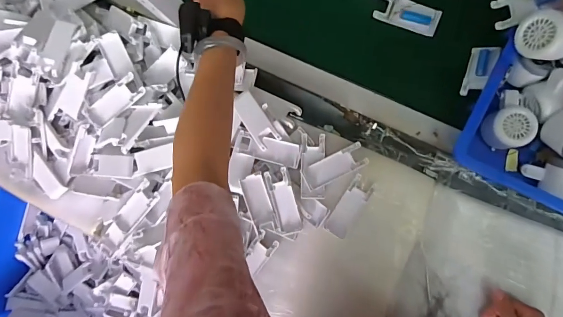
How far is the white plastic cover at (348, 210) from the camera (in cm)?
53.8
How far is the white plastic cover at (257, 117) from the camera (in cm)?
54.2
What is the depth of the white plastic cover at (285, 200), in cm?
54.7
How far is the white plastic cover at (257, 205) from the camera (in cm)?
54.7
